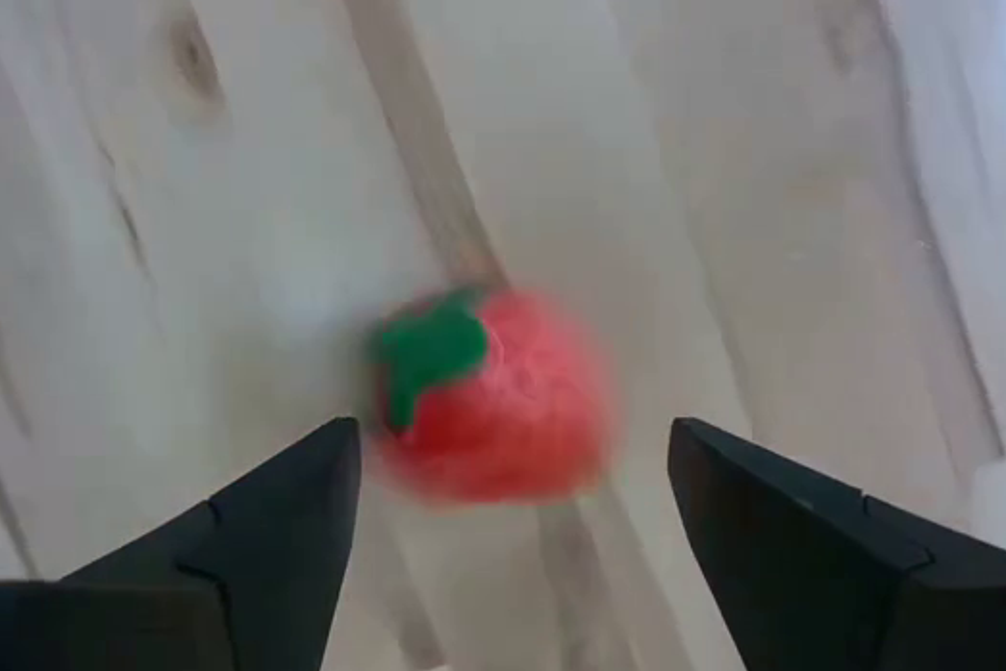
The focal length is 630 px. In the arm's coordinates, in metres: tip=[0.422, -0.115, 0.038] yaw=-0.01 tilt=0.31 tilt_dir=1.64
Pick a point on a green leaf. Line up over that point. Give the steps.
Green leaf: at (433, 347)
Where the gripper would land: (528, 431)
Gap right in the image: about -0.018 m
Gap up in the image: about 0.016 m
Image right, in the arm's axes = (cos(yaw), sin(yaw)) = (cos(-0.01), sin(-0.01)) = (1.000, -0.010)
Image up, in the arm's axes = (-sin(yaw), cos(yaw)) = (0.010, 1.000)
Move = gap right * image right + gap up * image up = -0.018 * (1.000, -0.010) + 0.016 * (0.010, 1.000) = (-0.018, 0.016) m
New position = tip + move = (0.422, -0.115) + (-0.018, 0.016) = (0.404, -0.099) m
Distance to move = sqrt((-0.018)^2 + 0.016^2) = 0.024 m
Lined up before the move (within 0.02 m)? 0.024 >= 0.02, so no
